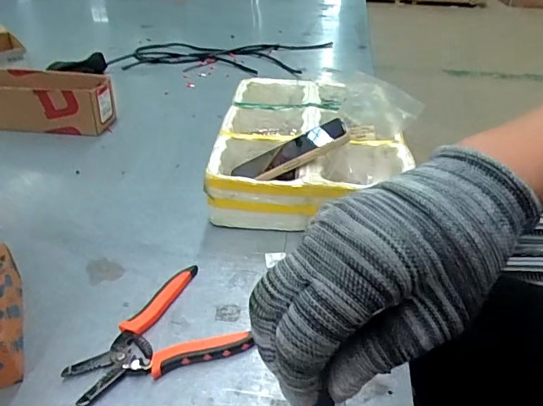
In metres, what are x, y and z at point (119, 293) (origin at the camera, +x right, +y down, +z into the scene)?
(-0.159, 0.095, 0.469)

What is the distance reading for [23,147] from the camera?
71.5 centimetres

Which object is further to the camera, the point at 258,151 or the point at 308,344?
the point at 258,151

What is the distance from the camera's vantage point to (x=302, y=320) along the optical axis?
0.173 m

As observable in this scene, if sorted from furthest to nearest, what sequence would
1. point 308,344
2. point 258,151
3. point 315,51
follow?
point 315,51, point 258,151, point 308,344

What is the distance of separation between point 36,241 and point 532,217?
1.718 ft

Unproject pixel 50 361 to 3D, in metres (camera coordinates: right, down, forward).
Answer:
(-0.198, 0.142, 0.401)

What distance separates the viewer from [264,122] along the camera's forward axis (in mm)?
710

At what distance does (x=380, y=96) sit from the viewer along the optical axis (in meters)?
0.619

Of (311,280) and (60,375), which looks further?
(60,375)

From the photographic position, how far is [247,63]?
3.600 feet

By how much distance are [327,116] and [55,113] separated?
45.5 cm

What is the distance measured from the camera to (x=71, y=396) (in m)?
0.372

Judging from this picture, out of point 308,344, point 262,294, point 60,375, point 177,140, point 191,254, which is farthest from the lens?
point 177,140

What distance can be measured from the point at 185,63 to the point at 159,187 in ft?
1.842

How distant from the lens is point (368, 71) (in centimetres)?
115.8

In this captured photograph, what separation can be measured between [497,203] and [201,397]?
0.942ft

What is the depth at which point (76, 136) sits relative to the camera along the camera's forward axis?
2.518 feet

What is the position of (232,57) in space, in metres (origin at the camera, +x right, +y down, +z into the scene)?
(-0.098, -0.363, 1.119)

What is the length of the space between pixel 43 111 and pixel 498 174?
748 millimetres

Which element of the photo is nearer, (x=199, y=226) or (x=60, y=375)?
(x=60, y=375)

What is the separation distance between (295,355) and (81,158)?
62.3cm

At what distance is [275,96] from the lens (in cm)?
80.6
